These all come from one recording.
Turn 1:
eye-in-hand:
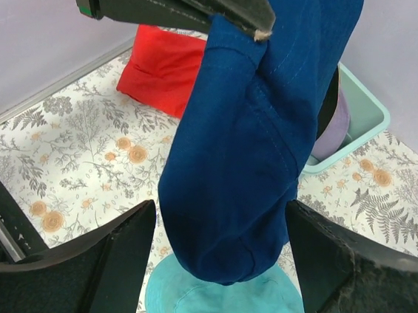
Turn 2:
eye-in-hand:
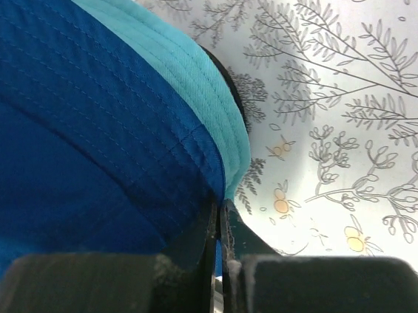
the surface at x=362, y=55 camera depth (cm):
15.1
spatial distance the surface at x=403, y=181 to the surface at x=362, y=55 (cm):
7.2
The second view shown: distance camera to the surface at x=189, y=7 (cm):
24.1
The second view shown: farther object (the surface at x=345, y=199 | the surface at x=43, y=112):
surface at x=345, y=199
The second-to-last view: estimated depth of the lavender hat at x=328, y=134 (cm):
59.9
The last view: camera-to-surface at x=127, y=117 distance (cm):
12.1
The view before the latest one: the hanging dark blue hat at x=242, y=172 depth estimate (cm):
13.8
